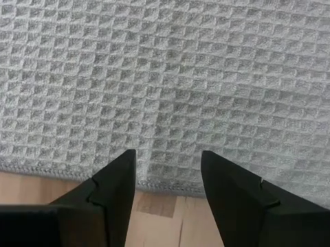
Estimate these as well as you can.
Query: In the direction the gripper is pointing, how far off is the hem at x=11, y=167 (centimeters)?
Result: ~2cm
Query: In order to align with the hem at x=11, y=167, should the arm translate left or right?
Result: left
